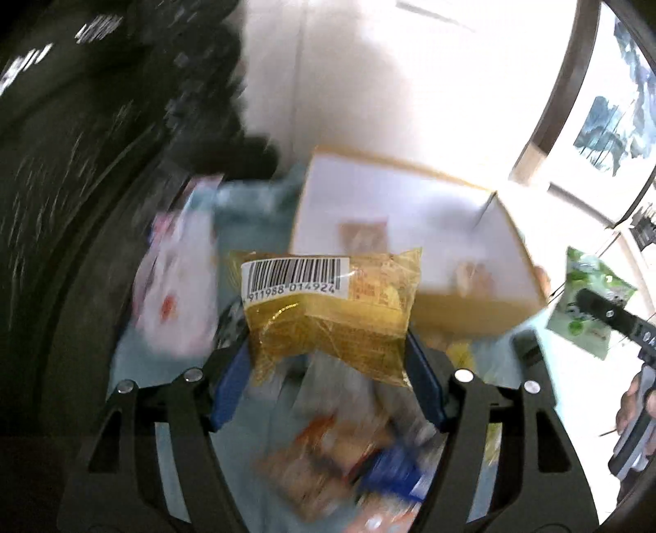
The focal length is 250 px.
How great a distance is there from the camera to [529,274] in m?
0.27

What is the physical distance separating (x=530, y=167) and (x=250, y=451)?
66.0 cm

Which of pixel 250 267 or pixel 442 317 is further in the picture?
pixel 442 317

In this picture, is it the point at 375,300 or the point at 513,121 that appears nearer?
the point at 375,300

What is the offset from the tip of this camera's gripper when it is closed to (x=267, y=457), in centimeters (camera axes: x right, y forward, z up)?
(-5.8, 5.9, -16.0)

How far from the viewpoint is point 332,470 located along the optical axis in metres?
0.19

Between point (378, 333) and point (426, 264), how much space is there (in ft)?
1.03

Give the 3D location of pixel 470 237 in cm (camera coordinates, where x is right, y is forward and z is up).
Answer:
(28.1, 43.7, 4.8)

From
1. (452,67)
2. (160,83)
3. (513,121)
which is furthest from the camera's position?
(513,121)

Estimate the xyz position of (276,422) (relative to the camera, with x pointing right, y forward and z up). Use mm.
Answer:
(-54, 230, -175)

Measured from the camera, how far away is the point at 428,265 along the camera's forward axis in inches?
15.04

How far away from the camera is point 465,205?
39.2 cm

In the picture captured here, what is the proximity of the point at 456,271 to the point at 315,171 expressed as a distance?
0.885 ft

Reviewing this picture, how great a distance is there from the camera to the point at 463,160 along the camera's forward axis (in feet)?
1.40

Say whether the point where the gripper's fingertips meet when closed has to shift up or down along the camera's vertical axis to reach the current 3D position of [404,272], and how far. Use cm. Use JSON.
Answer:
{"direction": "up", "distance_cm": 3.0}

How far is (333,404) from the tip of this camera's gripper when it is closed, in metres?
0.14

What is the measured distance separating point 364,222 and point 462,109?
282 mm

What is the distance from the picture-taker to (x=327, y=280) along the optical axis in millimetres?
102

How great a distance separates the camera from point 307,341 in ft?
0.34

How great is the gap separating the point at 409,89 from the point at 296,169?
0.813 ft

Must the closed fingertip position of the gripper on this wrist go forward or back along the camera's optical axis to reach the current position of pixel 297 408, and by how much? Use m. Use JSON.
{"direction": "forward", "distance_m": 0.113}

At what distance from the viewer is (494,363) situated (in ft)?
0.98

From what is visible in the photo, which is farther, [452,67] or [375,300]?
[452,67]

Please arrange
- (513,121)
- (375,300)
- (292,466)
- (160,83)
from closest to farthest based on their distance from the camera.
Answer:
(375,300) < (292,466) < (160,83) < (513,121)

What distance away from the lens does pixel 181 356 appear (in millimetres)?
249

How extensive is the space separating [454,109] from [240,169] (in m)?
0.39

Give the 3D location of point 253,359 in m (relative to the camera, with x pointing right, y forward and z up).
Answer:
(-0.032, 0.100, -0.042)
